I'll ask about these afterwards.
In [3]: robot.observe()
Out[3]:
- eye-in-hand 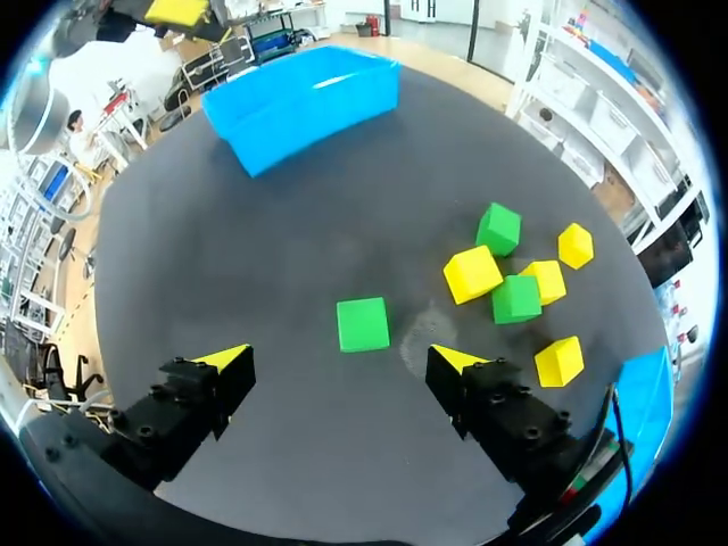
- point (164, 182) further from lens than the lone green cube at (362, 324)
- Yes
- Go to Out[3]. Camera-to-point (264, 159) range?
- 0.227 m
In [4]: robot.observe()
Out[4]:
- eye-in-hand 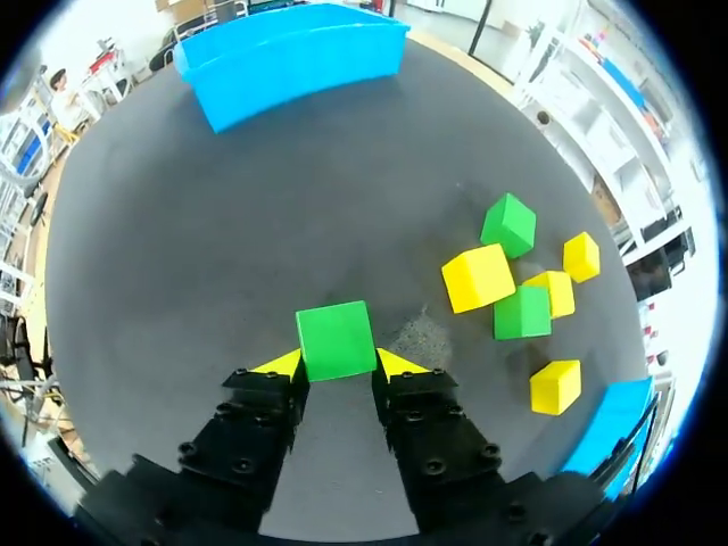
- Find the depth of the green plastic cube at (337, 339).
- 0.100 m
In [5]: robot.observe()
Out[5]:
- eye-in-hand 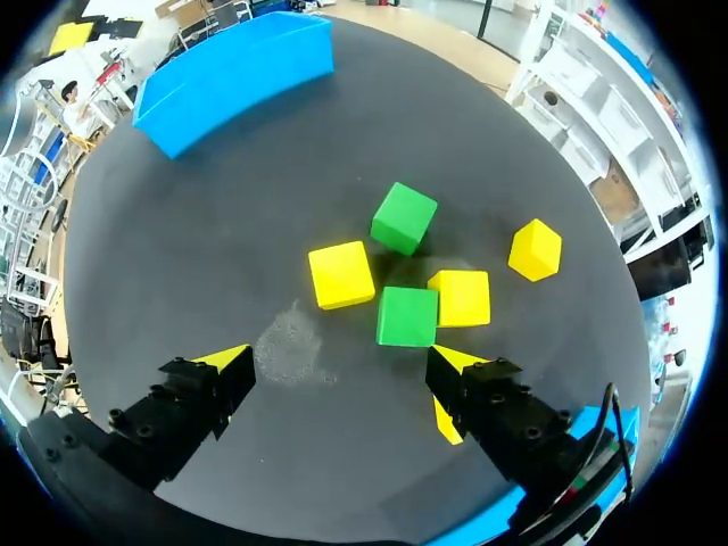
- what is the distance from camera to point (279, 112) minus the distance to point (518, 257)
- 0.061 m
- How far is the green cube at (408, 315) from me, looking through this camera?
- 0.115 m
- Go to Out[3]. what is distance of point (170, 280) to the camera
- 0.192 m
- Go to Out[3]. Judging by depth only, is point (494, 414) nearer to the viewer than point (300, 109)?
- Yes
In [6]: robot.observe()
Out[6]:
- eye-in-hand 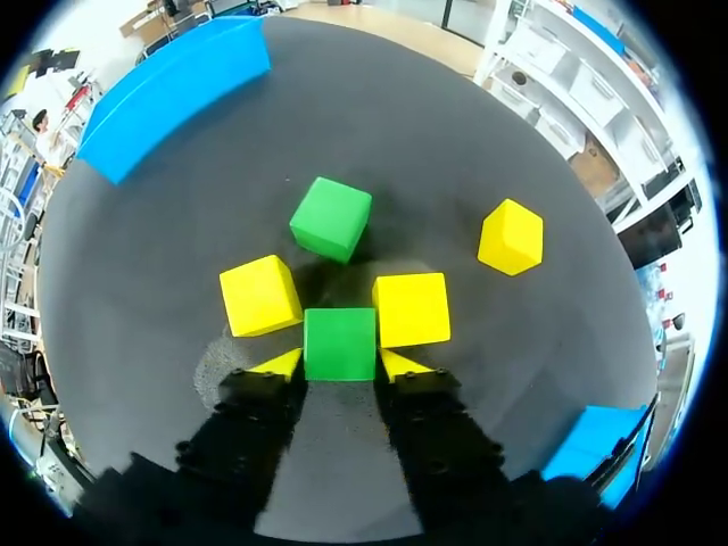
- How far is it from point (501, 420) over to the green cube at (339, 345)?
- 0.111 m
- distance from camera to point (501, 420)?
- 0.099 m
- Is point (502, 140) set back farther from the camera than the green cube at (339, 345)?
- Yes
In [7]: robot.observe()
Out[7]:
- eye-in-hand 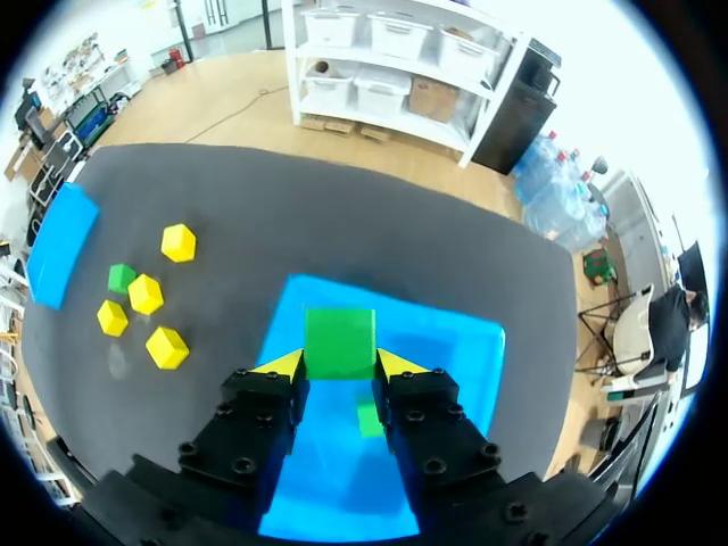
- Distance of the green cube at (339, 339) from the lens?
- 0.103 m
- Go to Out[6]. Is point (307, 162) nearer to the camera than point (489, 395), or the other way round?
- Point (489, 395)
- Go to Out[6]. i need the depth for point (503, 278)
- 0.122 m
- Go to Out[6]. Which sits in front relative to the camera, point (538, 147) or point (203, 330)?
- Point (203, 330)
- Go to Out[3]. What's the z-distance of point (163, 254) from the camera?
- 0.206 m
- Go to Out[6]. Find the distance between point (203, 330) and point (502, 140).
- 0.261 m
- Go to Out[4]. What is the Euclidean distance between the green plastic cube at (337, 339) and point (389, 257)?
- 0.061 m
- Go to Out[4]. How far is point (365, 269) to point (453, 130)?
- 0.161 m
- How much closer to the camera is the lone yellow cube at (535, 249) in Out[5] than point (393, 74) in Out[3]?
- 0.098 m
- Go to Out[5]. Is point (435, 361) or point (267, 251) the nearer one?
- Point (435, 361)
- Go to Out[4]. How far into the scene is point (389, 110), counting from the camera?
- 0.183 m
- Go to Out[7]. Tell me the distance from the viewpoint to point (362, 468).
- 0.166 m
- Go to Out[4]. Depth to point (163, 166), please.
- 0.151 m
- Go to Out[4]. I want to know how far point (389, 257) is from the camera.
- 0.139 m
